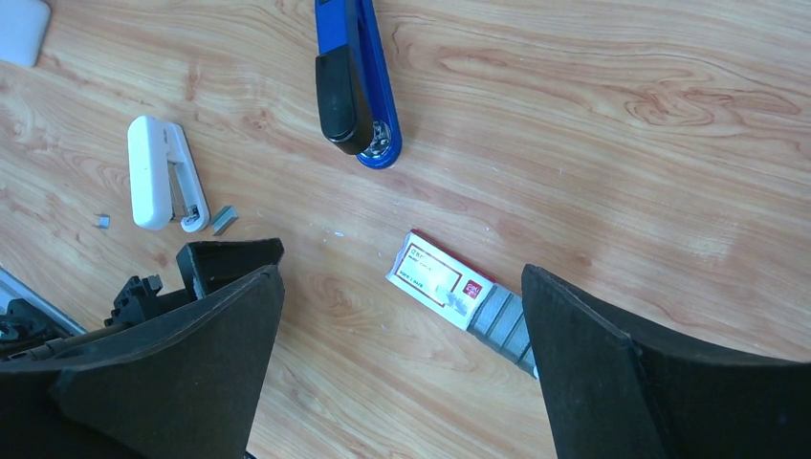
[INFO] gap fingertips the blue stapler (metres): 0.15
